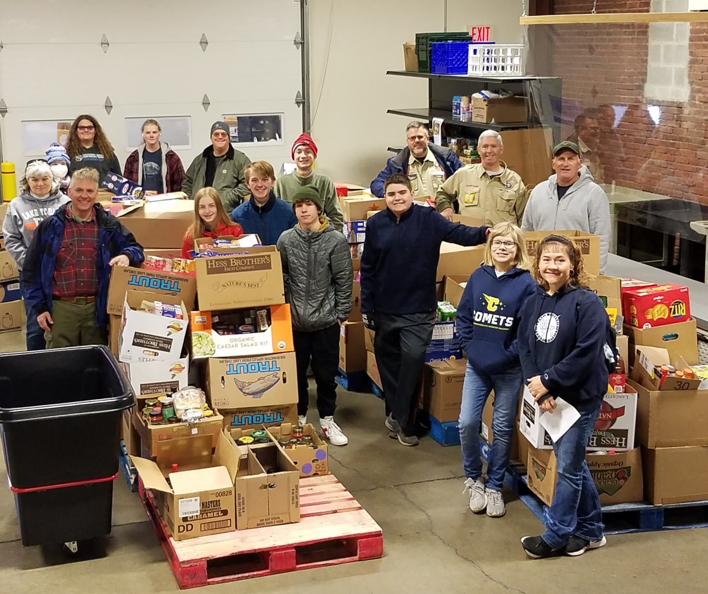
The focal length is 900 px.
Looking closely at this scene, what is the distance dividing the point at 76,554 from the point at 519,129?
5394 millimetres

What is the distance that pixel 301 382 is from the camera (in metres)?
5.25

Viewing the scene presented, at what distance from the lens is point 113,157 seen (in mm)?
7242

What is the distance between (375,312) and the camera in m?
5.25

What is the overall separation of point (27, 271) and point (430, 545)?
257cm

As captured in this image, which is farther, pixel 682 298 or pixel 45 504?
pixel 682 298

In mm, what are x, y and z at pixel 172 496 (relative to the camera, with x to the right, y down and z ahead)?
(-799, 876, 3953)

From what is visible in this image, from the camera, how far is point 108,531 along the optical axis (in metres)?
3.99

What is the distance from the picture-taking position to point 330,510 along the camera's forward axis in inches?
165

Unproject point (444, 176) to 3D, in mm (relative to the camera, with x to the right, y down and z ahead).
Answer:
(666, -891, 6633)

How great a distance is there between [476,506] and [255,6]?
6.72 metres

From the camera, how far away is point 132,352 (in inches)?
181

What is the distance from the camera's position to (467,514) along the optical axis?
4465mm

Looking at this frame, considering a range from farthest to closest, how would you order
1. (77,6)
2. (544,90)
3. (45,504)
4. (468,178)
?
(77,6)
(544,90)
(468,178)
(45,504)

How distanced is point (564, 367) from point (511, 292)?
0.68 metres

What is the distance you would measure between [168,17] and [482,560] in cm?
702

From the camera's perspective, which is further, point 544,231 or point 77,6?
point 77,6

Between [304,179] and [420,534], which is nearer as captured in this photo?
[420,534]

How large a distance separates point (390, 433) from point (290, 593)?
1.77 meters

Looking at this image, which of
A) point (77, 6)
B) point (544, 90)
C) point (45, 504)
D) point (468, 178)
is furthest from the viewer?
point (77, 6)

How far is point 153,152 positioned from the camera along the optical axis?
24.4 feet

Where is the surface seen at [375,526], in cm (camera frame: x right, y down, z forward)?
(10, 103, 404)

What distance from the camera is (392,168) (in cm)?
665
